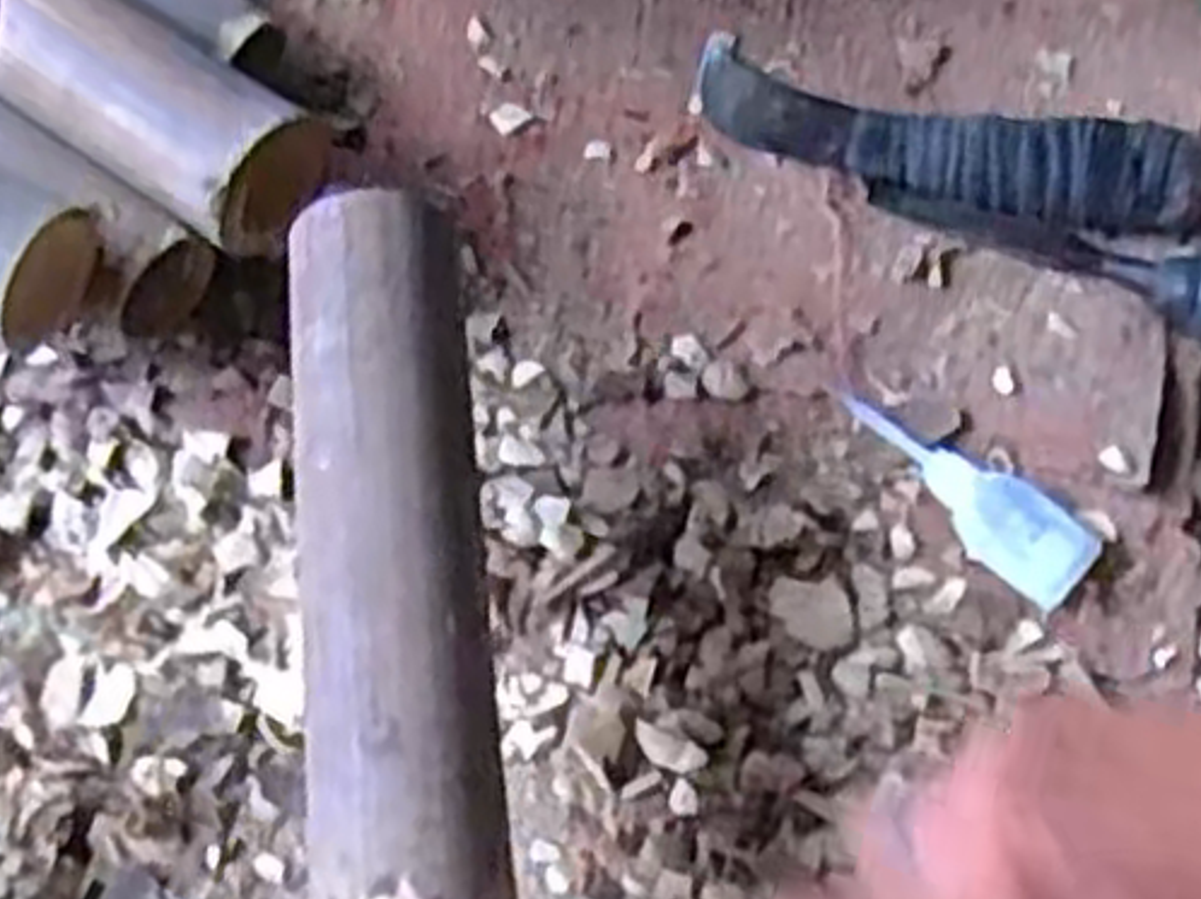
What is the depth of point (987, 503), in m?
0.58
